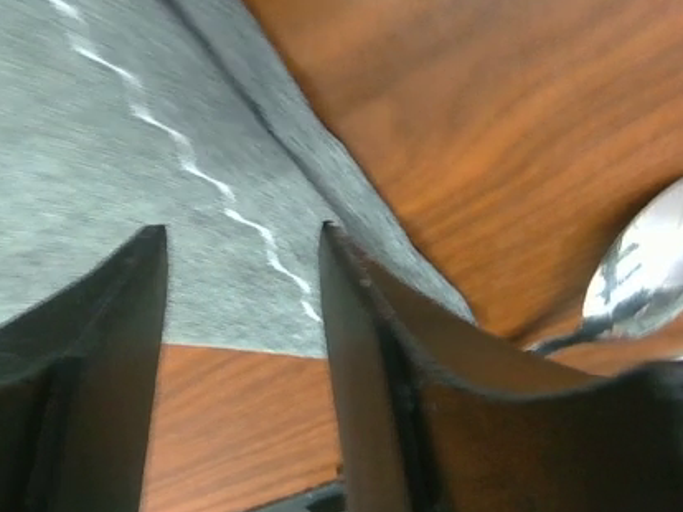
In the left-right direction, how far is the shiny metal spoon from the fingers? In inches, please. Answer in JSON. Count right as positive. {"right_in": 4.9}
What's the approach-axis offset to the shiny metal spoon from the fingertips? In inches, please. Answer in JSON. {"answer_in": 0.7}
